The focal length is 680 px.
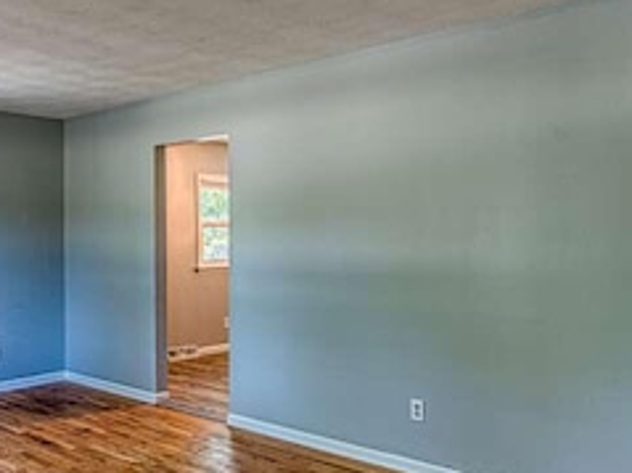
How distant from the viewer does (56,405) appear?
5.08 metres

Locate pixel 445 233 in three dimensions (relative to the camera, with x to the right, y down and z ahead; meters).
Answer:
(0.64, -0.01, 3.98)

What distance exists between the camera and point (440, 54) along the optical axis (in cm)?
399

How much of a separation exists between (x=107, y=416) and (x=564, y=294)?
3176 mm

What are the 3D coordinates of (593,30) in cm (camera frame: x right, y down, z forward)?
(122, -97, 359)

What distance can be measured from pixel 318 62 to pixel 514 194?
1.46 metres

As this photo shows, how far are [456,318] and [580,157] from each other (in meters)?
1.01

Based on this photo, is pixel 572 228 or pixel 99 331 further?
pixel 99 331

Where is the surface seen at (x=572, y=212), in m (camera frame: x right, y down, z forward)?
(1.15, -0.11, 3.64)

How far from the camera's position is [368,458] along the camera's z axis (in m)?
4.20

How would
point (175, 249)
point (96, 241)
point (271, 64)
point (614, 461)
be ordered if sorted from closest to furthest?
point (614, 461), point (271, 64), point (96, 241), point (175, 249)

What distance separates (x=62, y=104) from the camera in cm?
526

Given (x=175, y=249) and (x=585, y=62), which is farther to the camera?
(x=175, y=249)

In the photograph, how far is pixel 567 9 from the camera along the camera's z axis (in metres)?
3.64

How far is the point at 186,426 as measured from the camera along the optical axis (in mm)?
4739

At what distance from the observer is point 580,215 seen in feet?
11.9

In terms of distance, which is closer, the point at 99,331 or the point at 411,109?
the point at 411,109

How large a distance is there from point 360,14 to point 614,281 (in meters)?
1.73

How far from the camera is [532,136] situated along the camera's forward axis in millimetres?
3748

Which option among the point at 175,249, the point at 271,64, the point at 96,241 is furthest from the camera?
the point at 175,249

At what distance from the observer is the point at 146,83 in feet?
15.4

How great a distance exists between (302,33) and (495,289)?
1.70 metres

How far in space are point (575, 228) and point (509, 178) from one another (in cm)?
40
